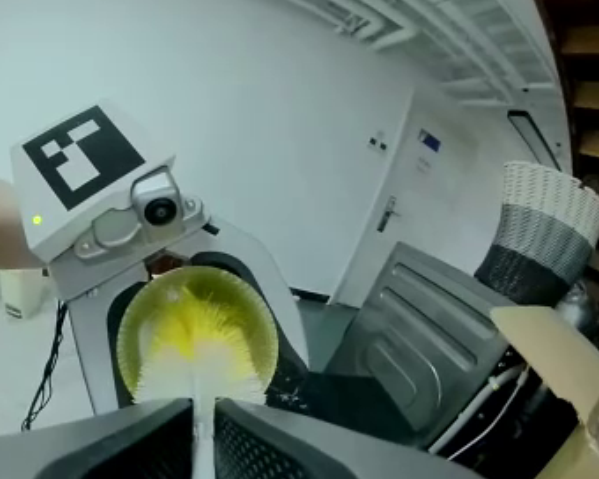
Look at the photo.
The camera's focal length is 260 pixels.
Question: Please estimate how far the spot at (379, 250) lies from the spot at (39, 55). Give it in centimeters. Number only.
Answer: 319.1

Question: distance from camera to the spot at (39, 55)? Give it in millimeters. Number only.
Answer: 1052

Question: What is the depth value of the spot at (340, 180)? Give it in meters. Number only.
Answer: 2.285

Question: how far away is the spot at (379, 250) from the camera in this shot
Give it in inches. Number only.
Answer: 104.2

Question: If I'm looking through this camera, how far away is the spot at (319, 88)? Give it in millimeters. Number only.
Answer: 1996

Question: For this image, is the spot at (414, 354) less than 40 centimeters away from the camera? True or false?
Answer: false

